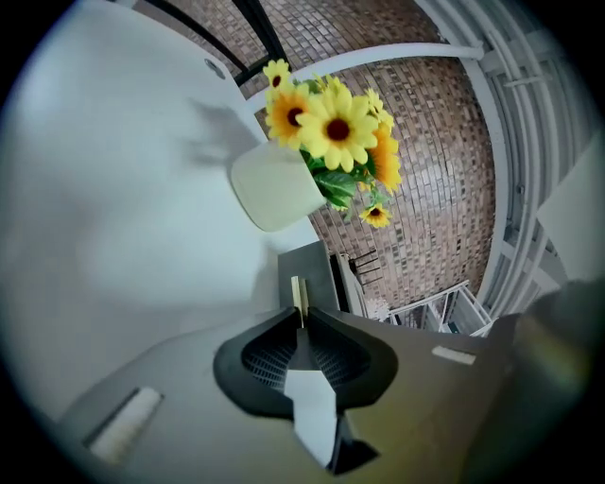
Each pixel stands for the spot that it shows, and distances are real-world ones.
Query: What is the direct line distance between the spot at pixel (x=430, y=260) and the spot at pixel (x=244, y=126)? No need to be exact. Spell it out.
Result: One thousand five hundred eighty-five millimetres.
Query: The spot at pixel (x=244, y=126) or the spot at pixel (x=250, y=169): which one is farther away from the camera?
Result: The spot at pixel (x=244, y=126).
Query: distance camera the spot at pixel (x=339, y=171)
No need to be exact. Spell it out.
Result: One hundred thirty-eight millimetres.
Query: Along the viewing direction, how far away is the spot at pixel (x=267, y=191)? No need to be exact. Spell it out.
Result: One hundred twenty-six millimetres.
